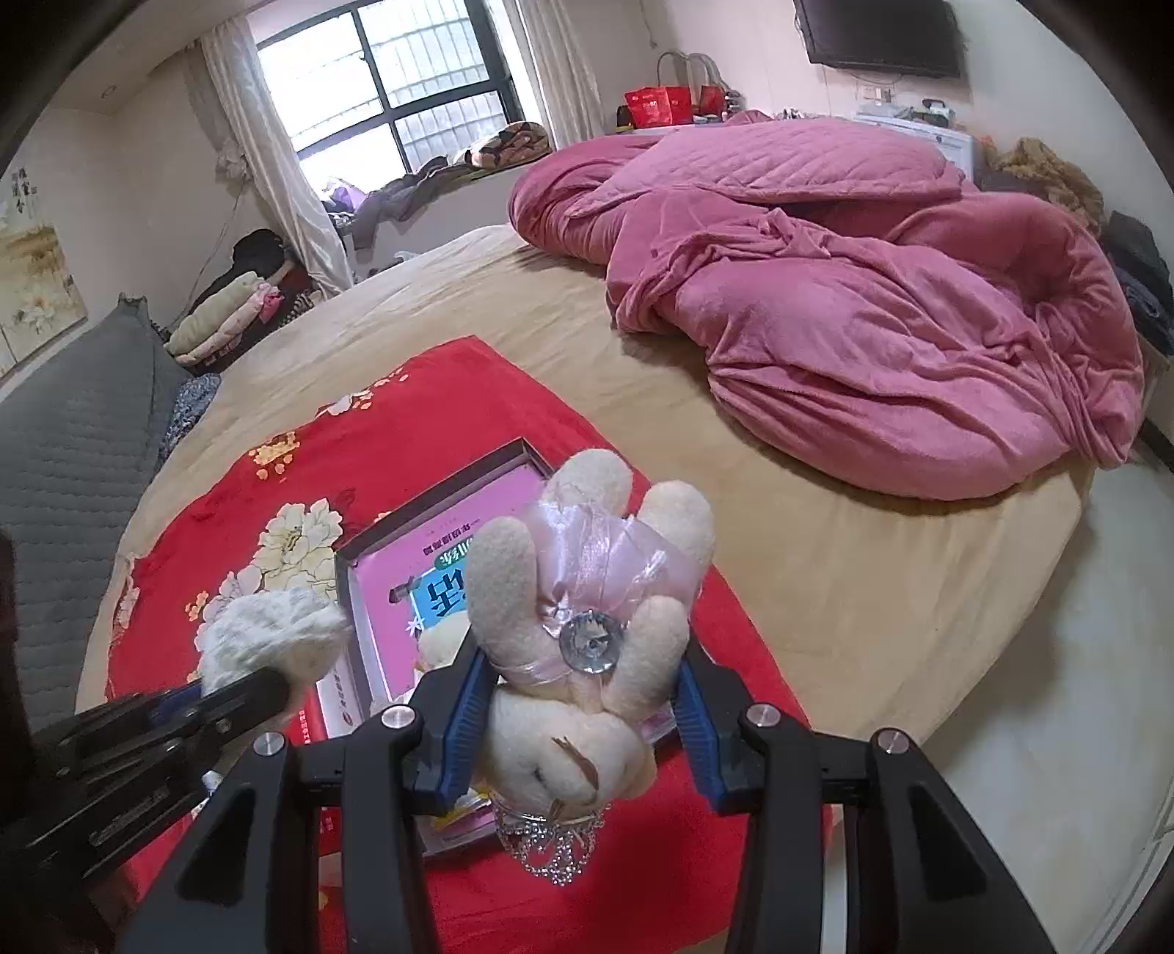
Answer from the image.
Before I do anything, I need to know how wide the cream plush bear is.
0.051 metres
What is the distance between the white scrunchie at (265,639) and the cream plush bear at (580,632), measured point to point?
0.135 metres
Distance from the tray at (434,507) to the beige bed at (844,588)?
0.375 metres
